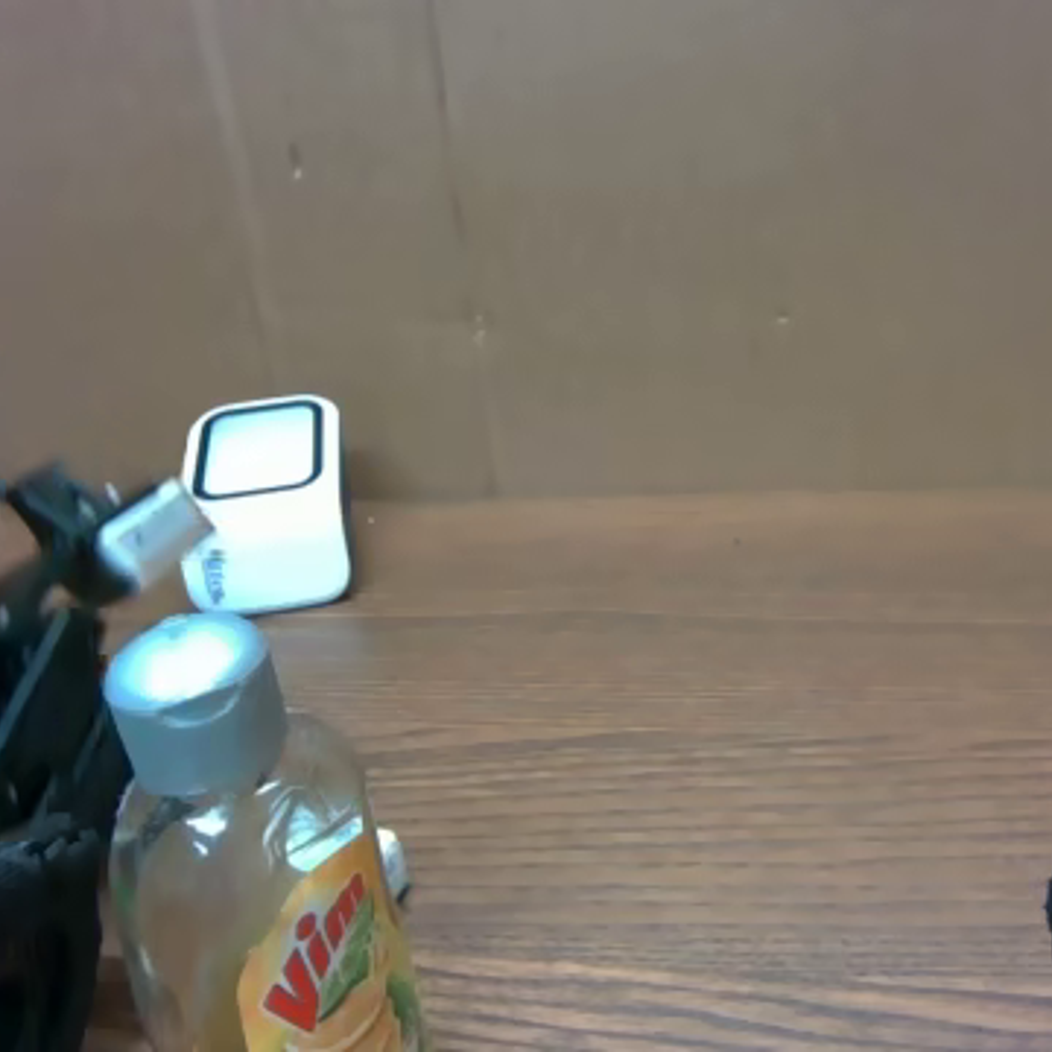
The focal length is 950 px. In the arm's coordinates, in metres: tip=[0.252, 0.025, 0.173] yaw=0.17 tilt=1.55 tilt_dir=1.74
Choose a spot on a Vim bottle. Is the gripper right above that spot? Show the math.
Vim bottle: pixel (258, 848)
Where the gripper would land: below the picture
Offset right in the picture: about -0.074 m
Offset up in the picture: about 0.072 m
Picture right, in the arm's axes = (cos(yaw), sin(yaw)) = (cos(0.17), sin(0.17)) = (0.986, 0.169)
Picture up, in the arm's axes = (-sin(yaw), cos(yaw)) = (-0.169, 0.986)
Move = offset right * picture right + offset up * picture up = -0.074 * (0.986, 0.169) + 0.072 * (-0.169, 0.986) = (-0.085, 0.058) m
Target = tip + move = (0.252, 0.025) + (-0.085, 0.058) = (0.167, 0.083) m
Length of the move = sqrt((-0.085)^2 + 0.058^2) = 0.103 m
Lined up (within 0.02 m)? 0.103 >= 0.02, so no
